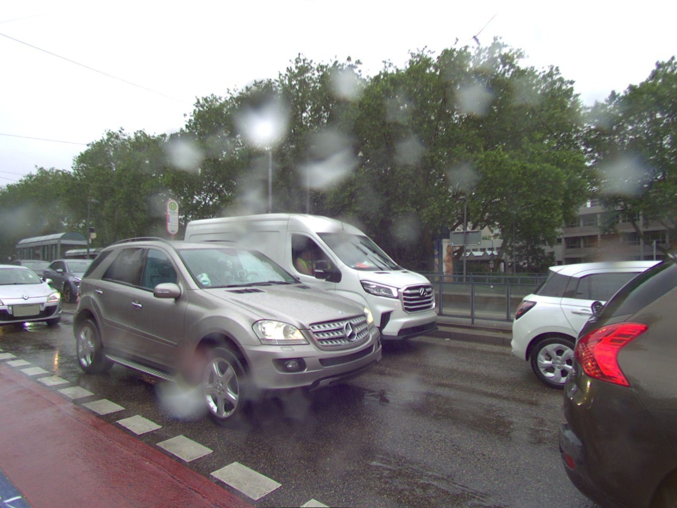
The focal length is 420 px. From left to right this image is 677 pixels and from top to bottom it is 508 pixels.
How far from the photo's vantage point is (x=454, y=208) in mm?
33304

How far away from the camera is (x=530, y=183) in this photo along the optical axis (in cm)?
3161

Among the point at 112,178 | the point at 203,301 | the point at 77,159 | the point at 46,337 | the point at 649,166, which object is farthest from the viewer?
the point at 77,159

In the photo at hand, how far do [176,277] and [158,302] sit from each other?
1.04 ft

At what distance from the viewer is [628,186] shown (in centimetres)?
4286

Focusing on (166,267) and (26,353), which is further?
(26,353)

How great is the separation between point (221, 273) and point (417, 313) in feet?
10.3

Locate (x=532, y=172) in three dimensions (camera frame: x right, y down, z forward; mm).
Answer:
(13449, -5499, 30213)

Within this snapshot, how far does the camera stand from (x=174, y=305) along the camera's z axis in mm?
4216

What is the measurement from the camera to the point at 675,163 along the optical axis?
39.8m

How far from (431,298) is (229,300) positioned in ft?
13.5

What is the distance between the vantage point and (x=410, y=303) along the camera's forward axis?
6834 mm

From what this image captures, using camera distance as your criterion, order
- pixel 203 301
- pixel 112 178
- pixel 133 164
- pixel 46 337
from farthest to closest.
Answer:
pixel 112 178 > pixel 133 164 > pixel 46 337 > pixel 203 301

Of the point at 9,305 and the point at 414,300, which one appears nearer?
the point at 414,300

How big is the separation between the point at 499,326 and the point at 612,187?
1644 inches

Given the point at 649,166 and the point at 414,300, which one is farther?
the point at 649,166

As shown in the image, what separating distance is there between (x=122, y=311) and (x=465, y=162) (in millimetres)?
31406

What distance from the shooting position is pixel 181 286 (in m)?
4.22

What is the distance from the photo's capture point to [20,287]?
905 cm

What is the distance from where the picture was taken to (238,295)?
399 centimetres

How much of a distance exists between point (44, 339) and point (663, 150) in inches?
2026

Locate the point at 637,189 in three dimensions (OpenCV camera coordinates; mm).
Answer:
(28709, -6058, 42489)

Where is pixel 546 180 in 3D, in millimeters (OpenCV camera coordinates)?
(14319, -4928, 30073)
